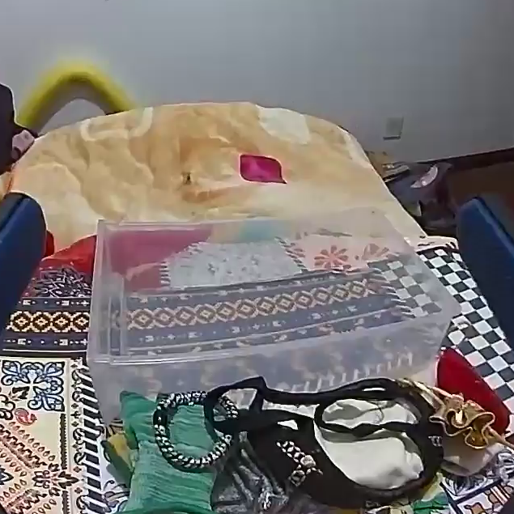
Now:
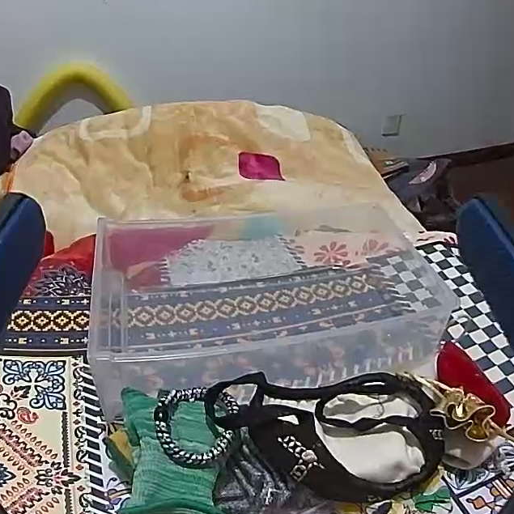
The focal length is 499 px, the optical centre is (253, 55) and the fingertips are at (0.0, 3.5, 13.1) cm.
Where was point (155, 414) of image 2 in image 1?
[154, 418]
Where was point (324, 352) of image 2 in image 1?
[323, 357]
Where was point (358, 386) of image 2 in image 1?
[358, 391]
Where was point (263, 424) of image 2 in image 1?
[262, 429]
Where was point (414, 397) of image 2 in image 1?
[414, 403]
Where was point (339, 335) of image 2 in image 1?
[338, 340]
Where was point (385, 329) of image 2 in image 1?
[385, 335]
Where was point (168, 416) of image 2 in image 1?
[167, 420]
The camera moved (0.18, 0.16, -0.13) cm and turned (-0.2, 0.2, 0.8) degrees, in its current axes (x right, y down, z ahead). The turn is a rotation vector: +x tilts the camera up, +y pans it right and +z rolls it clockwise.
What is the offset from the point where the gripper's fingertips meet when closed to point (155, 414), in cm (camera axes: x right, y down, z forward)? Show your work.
In image 1: (154, 418)
Lens distortion: too large to triangulate
Depth by eye ≈ 21.8 cm
Right of the camera ≈ -5.3 cm
Down from the camera ≈ 19.8 cm
Offset = (right, down, depth) − fingertips = (-5.3, 19.8, 21.8) − (0.0, 3.5, 13.1) = (-5.3, 16.3, 8.7) cm
Is that point where the fingertips would close? no
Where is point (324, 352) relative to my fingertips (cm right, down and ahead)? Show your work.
In image 1: (323, 357)
Lens distortion: too large to triangulate
Depth by eye ≈ 28.2 cm
Right of the camera ≈ 4.7 cm
Down from the camera ≈ 19.4 cm
Offset = (right, down, depth) − fingertips = (4.7, 19.4, 28.2) − (0.0, 3.5, 13.1) = (4.7, 15.9, 15.1) cm
Is that point where the fingertips would close? no
